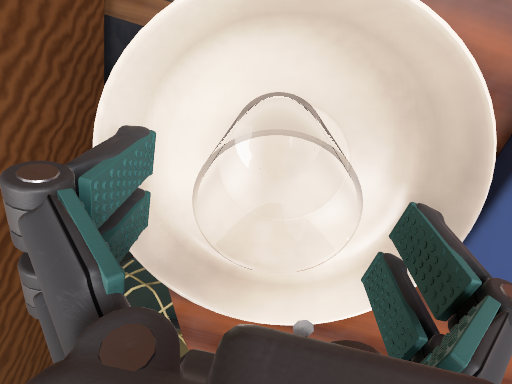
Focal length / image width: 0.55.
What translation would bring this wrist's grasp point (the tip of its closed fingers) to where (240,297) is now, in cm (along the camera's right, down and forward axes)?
(-1.9, 6.9, 8.1)

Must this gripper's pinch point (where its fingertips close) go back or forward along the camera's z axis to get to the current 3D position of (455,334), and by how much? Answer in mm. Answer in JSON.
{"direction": "back", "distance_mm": 64}

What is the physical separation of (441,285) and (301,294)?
0.434 ft

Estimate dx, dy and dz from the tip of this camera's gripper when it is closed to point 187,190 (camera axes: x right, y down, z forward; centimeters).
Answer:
(-5.6, -1.1, 7.1)

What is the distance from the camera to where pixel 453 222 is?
164 millimetres

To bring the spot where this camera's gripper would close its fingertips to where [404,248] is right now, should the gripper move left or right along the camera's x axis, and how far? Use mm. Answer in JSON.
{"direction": "right", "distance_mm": 56}

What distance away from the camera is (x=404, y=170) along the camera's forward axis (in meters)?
0.18

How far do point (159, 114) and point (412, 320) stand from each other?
0.537 ft

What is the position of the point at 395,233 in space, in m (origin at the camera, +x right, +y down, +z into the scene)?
(0.063, 0.019, 0.130)

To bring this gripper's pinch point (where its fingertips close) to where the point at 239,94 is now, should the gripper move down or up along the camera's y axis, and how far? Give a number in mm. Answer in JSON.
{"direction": "up", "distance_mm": 69}

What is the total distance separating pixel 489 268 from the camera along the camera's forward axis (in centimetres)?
21.0

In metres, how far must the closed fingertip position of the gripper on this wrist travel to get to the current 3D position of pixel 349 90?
0.09

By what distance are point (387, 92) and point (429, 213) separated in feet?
0.26

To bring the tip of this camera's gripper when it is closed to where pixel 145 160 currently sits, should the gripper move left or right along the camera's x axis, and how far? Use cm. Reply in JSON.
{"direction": "left", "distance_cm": 5.1}

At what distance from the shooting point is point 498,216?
0.19 meters

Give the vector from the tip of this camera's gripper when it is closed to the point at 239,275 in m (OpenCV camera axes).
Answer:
(-0.020, 0.055, 0.090)

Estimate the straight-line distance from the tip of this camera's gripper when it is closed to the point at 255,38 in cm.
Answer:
9.3

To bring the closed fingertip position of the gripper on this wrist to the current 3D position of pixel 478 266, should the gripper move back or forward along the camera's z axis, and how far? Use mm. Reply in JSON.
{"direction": "back", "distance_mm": 42}

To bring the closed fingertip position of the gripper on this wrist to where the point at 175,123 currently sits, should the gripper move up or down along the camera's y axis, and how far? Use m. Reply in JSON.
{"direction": "up", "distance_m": 0.053}

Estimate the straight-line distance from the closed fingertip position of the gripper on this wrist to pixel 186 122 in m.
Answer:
0.09
